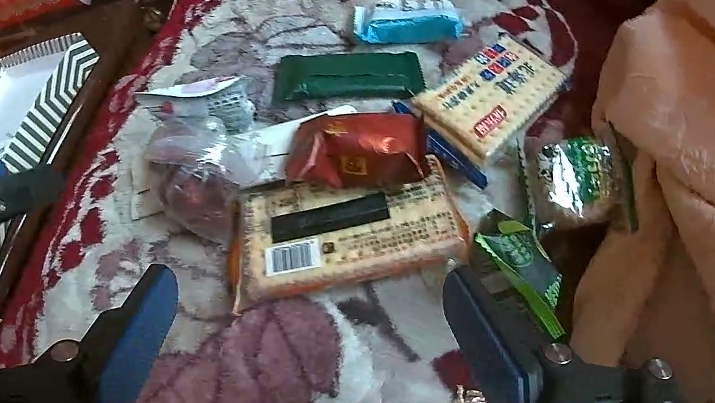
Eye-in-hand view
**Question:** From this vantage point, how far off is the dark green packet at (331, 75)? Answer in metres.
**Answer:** It's about 0.255 metres away.

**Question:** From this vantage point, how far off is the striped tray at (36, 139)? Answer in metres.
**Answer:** It's about 0.301 metres away.

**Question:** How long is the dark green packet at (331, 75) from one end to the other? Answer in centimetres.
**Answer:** Around 10.0 centimetres long.

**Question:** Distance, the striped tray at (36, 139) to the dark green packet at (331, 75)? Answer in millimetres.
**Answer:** Just about 270 millimetres.

